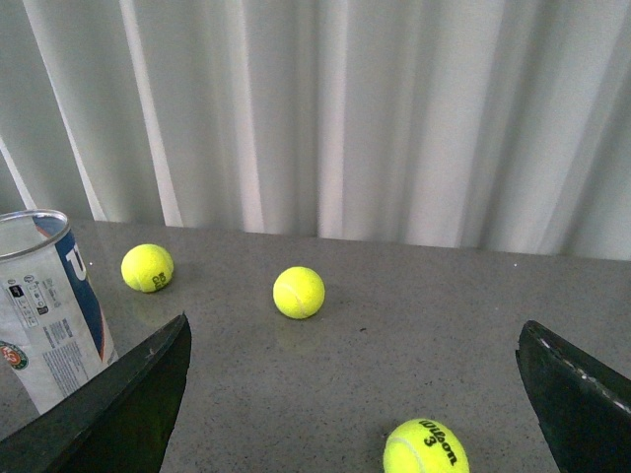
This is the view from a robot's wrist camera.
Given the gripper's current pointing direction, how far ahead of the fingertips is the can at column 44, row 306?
Roughly 154 millimetres ahead of the tips.
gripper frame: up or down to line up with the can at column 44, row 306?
It's down.
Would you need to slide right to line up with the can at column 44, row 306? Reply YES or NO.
NO
